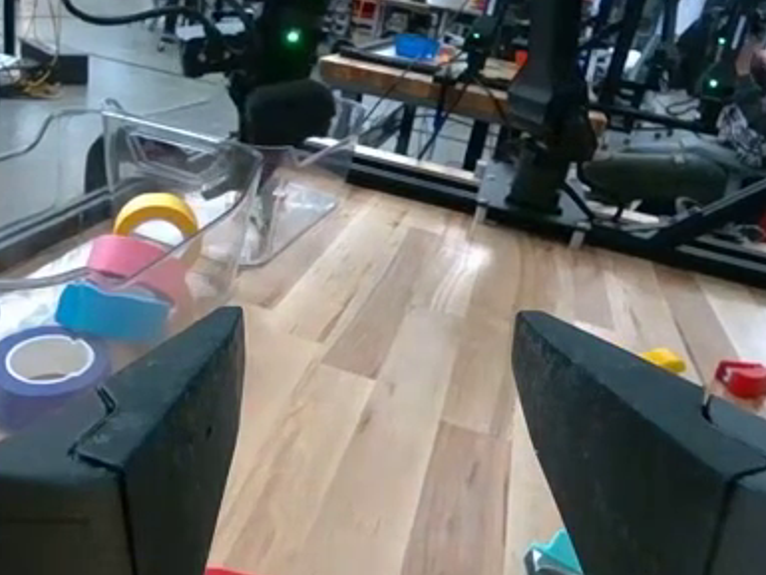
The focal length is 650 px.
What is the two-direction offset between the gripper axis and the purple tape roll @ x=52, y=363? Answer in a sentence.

Along its own axes, the gripper should go toward the purple tape roll @ x=52, y=363 by 15.2 cm to the left and 11.9 cm down.

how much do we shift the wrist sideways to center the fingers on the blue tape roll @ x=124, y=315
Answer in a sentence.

Lining my fingers up with the blue tape roll @ x=124, y=315 takes a sideways move of 12.5 cm to the left.

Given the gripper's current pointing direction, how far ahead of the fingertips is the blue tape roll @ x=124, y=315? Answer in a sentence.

In the pointing direction, the distance still to close between the jaws and the blue tape roll @ x=124, y=315 is 23.2 cm.

